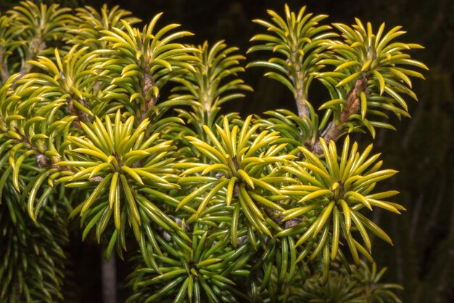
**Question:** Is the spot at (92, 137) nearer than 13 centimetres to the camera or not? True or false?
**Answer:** false

